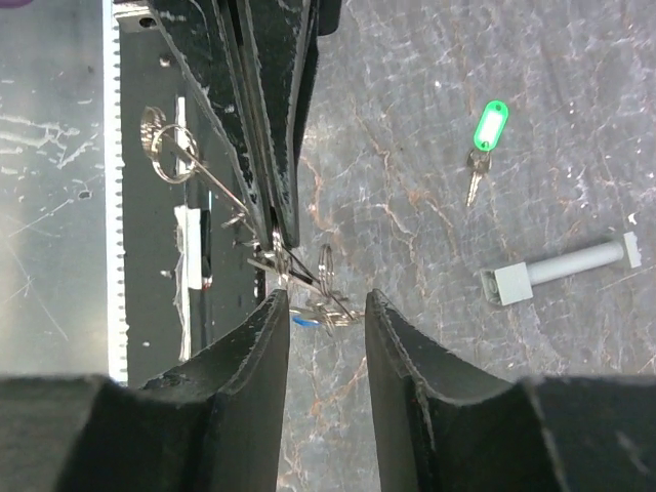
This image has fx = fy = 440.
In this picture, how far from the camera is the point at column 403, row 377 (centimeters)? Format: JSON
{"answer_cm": 7.9}
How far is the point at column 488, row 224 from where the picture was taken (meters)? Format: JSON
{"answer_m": 0.407}
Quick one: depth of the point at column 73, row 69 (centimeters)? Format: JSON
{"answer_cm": 37.5}
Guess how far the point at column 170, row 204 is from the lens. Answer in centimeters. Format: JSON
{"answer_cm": 38.1}
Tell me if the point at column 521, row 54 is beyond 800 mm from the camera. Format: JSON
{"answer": false}
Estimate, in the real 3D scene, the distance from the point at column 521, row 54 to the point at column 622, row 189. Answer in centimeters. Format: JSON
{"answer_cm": 16.0}
